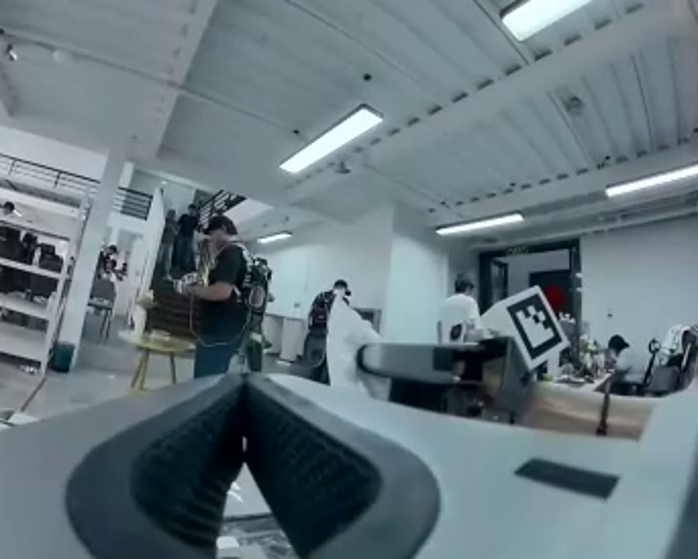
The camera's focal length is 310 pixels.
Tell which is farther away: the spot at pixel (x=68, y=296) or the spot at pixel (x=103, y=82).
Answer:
The spot at pixel (x=68, y=296)
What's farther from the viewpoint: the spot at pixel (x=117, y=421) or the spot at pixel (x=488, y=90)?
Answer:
The spot at pixel (x=488, y=90)
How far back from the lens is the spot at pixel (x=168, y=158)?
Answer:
3.08m
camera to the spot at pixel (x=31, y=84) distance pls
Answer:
1.51m
